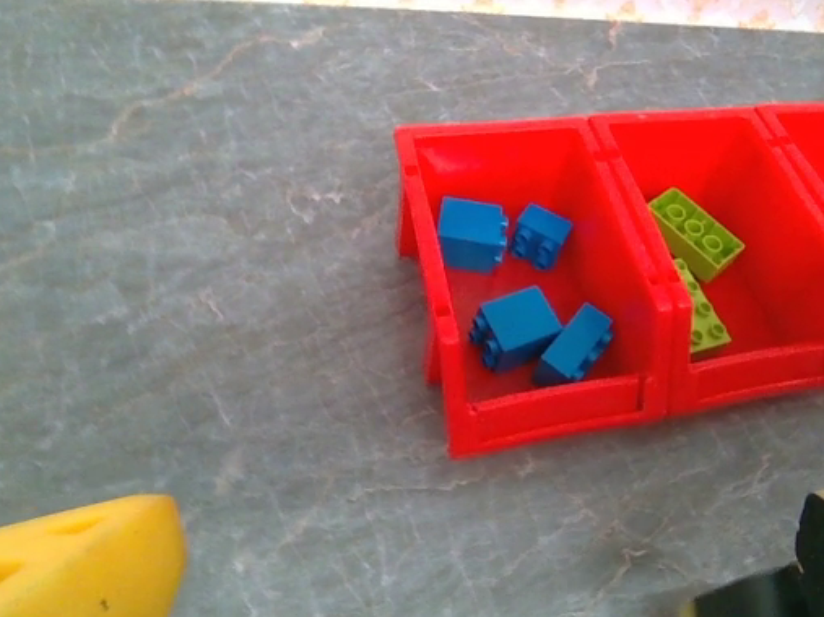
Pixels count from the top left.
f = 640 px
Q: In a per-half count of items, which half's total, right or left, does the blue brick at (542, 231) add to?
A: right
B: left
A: A
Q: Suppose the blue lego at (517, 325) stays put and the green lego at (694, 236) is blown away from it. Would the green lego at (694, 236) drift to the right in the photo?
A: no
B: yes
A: B
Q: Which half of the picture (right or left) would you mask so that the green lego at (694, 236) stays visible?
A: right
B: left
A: B
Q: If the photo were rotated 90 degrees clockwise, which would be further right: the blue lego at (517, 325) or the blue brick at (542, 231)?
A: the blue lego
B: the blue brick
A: B
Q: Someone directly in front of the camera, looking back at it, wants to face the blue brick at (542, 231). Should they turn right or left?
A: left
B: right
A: A
